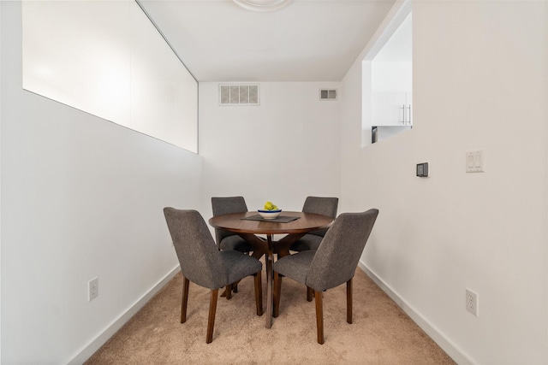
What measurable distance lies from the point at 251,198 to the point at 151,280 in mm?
1929

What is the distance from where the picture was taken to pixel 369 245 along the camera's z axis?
2.89 metres

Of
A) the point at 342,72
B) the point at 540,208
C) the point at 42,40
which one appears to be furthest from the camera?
the point at 342,72

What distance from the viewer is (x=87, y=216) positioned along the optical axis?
1482 millimetres

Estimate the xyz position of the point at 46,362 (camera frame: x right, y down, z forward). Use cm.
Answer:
(-115, 91, 119)

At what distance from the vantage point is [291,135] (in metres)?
3.90

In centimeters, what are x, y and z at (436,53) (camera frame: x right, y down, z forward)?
(111, -88, 161)

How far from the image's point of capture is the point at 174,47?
2.81 meters

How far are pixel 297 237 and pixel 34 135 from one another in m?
1.83

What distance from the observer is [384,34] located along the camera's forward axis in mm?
2398

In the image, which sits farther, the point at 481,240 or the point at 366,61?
the point at 366,61

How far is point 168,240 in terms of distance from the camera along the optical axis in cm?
264

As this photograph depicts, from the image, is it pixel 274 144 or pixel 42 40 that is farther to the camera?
pixel 274 144

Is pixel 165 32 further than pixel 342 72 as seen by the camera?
No

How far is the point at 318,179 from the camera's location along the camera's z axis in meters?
3.91

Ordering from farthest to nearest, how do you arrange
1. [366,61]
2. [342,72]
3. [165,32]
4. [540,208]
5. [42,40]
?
[342,72], [366,61], [165,32], [42,40], [540,208]

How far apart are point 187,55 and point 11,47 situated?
2.18 meters

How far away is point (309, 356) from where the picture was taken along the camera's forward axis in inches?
58.2

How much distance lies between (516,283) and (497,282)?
0.10 meters

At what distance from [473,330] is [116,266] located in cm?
234

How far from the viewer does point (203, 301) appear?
7.08 feet

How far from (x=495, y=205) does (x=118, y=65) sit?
264 cm

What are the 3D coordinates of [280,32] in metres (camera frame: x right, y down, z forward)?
(0.07, -1.61, 2.52)
